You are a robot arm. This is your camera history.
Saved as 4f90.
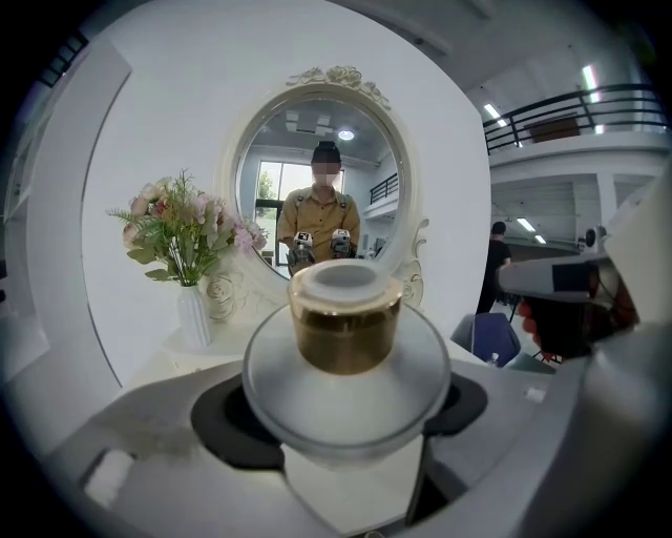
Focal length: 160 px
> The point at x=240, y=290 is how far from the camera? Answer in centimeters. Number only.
34.2
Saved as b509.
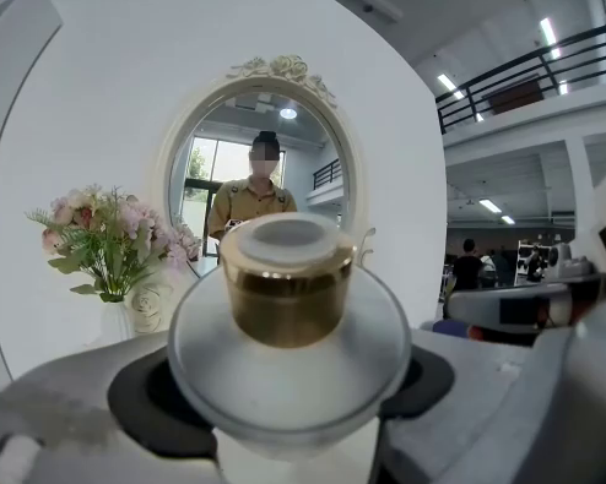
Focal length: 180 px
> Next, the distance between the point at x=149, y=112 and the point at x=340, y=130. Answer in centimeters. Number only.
47.8
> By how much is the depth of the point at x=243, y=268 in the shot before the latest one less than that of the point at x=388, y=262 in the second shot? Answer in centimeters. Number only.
25.0
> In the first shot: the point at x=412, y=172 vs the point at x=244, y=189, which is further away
point at x=412, y=172
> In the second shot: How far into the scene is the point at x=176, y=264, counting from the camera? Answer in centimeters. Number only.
27.8
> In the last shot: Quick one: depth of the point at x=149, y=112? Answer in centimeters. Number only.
26.8
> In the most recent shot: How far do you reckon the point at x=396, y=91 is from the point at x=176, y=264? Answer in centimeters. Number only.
94.9
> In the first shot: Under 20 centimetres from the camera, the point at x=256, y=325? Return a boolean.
False
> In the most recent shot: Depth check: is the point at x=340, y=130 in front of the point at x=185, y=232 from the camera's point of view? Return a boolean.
False
